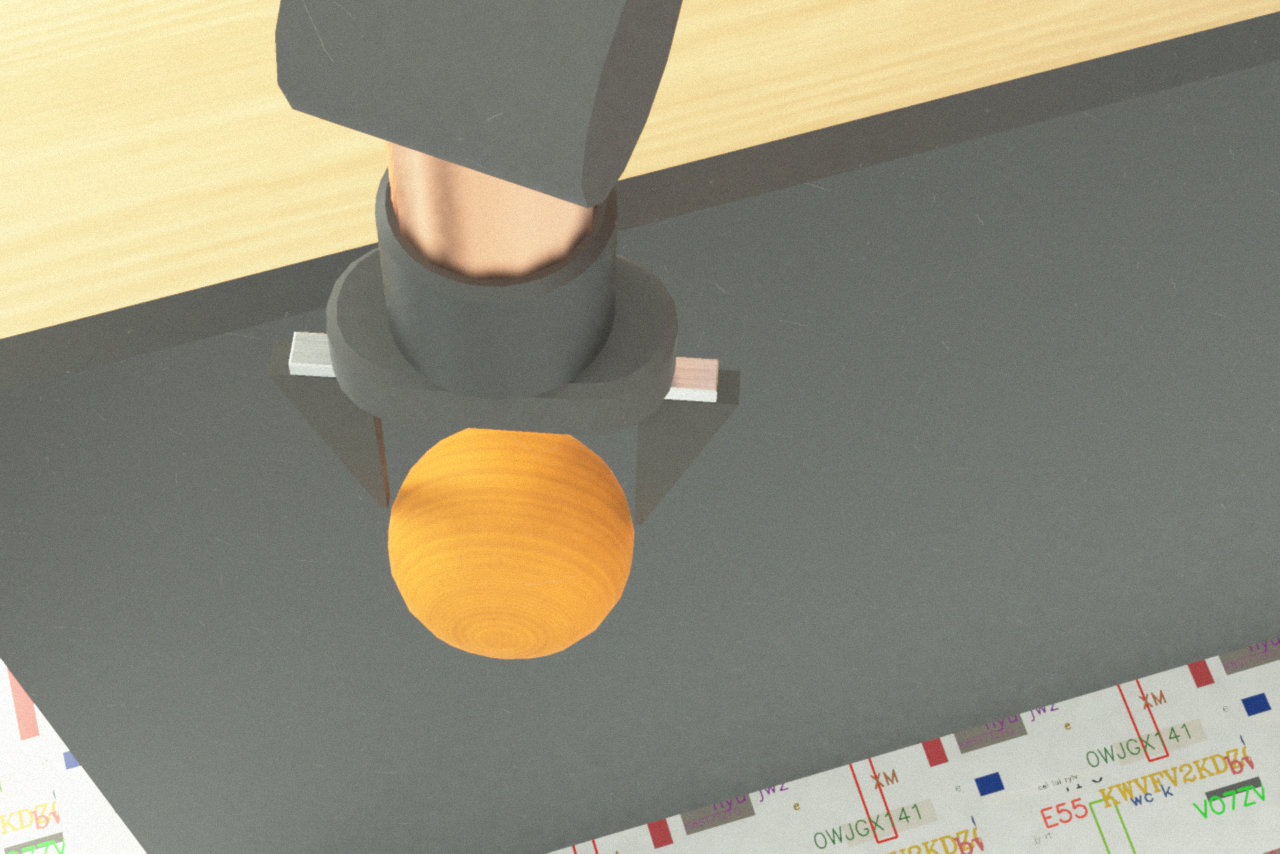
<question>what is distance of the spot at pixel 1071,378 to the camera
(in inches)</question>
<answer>40.9</answer>
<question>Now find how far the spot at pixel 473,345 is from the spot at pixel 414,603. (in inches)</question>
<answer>5.9</answer>
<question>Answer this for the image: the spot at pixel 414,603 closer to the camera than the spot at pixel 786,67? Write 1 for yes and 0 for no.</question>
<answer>1</answer>
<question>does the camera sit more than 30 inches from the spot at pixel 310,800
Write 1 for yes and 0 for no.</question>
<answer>1</answer>
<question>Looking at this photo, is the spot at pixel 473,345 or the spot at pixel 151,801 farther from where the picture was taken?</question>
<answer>spot at pixel 151,801</answer>
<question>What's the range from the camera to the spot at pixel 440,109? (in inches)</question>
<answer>20.9</answer>
